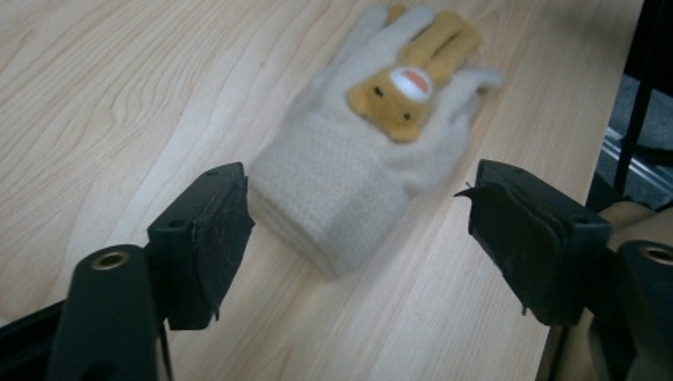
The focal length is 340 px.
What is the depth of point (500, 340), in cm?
18.8
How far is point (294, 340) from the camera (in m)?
0.169
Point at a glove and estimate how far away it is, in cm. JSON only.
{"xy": [337, 178], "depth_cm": 16.8}
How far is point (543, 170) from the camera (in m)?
0.235
